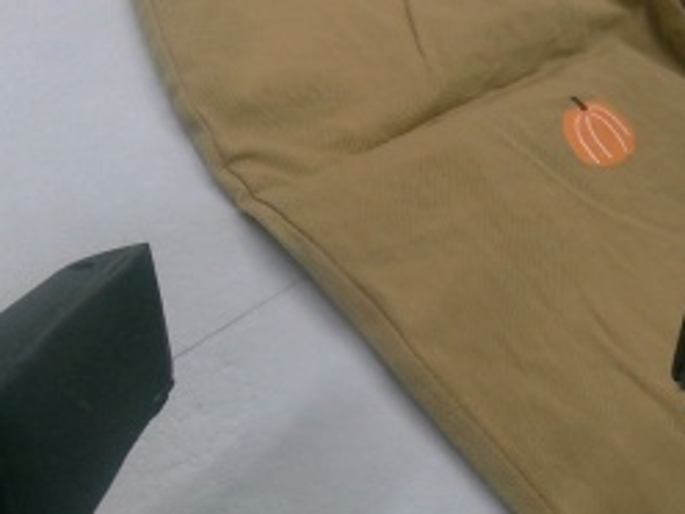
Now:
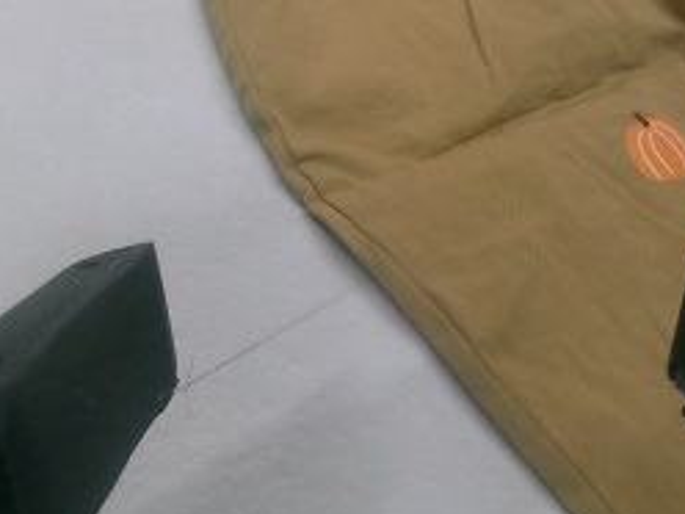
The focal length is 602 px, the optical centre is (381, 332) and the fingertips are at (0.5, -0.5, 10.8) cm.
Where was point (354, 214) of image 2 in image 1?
[287, 210]
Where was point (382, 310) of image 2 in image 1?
[314, 308]
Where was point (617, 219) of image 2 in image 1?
[553, 205]
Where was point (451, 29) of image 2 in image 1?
[387, 19]
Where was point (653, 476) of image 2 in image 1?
[586, 465]
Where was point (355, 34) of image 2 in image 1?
[288, 29]
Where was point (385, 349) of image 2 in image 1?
[317, 347]
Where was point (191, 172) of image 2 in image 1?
[121, 176]
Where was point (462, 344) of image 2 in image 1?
[393, 335]
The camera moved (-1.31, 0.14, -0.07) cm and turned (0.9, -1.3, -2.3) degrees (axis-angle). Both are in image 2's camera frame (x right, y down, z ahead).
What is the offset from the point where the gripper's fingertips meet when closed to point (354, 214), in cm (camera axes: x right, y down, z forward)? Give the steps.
In image 1: (287, 210)
Lens distortion: small
Corrected for the turn = (287, 210) rotated by (-0.9, 1.3, 2.3) degrees = (306, 217)
Disparity in x = 306 − 354 = -48 px
Pixels from centre = 306 − 381 = -75 px
Depth = (focal length × move right − pixels from centre × move ahead) / disparity = (602 × (-1.31) − (-75) × (-0.07)) / (-48) = (-788.62 − 5.25) / (-48) = -793.87 / (-48) = 16.5 cm
Right of the camera = (x − centre x) × depth / focal length = (354 − 381) × 16.5 / 602 = -0.7 cm
Down from the camera = (y − centre y) × depth / focal length = (214 − 332) × 16.5 / 602 = -3.2 cm
Offset = (right, down, depth) − fingertips = (-0.7, -3.2, 16.5) − (0.5, -0.5, 10.8) = (-1.2, -2.7, 5.7) cm
If I closed now, would that point be between the fingertips? no
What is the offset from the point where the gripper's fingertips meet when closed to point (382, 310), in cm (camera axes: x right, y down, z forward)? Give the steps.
In image 1: (314, 308)
Lens distortion: small
Corrected for the turn = (314, 308) rotated by (-0.9, 1.3, 2.3) degrees = (329, 315)
Disparity in x = 329 − 382 = -53 px
Pixels from centre = 329 − 381 = -52 px
Depth = (focal length × move right − pixels from centre × move ahead) / disparity = (602 × (-1.31) − (-52) × (-0.07)) / (-53) = (-788.62 − 3.64) / (-53) = -792.26 / (-53) = 14.9 cm
Right of the camera = (x − centre x) × depth / focal length = (382 − 381) × 14.9 / 602 = 0.0 cm
Down from the camera = (y − centre y) × depth / focal length = (310 − 332) × 14.9 / 602 = -0.5 cm
Offset = (right, down, depth) − fingertips = (0.0, -0.5, 14.9) − (0.5, -0.5, 10.8) = (-0.5, 0.0, 4.1) cm
If I closed now, would that point be between the fingertips? no
